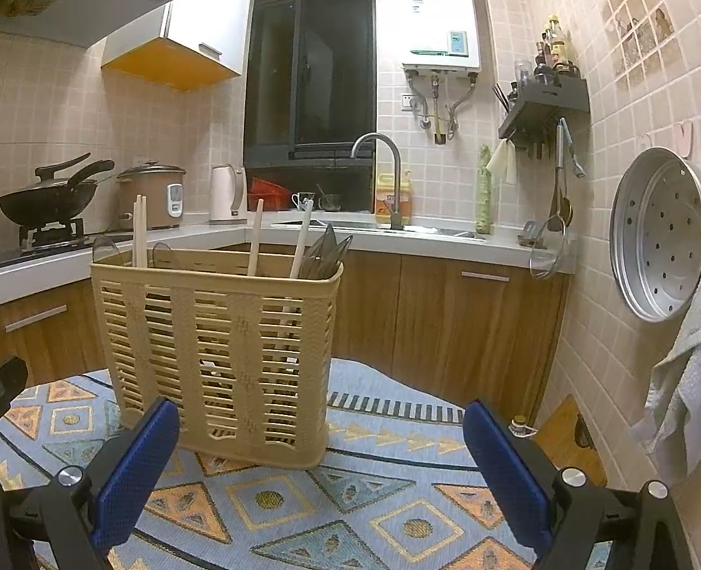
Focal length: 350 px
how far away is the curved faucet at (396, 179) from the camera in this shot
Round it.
Roughly 1.39 m.
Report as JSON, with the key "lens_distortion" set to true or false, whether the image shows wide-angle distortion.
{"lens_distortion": true}
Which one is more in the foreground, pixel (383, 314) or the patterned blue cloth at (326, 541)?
The patterned blue cloth at (326, 541).
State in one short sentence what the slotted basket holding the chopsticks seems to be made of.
The slotted basket seems to be made of plastic.
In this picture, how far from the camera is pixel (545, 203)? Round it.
Roughly 1.15 m.
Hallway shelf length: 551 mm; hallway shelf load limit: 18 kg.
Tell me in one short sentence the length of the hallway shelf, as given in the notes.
The hallway shelf is 551 mm long.
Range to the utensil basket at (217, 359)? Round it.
Roughly 0.22 m.
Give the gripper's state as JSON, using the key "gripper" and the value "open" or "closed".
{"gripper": "open"}
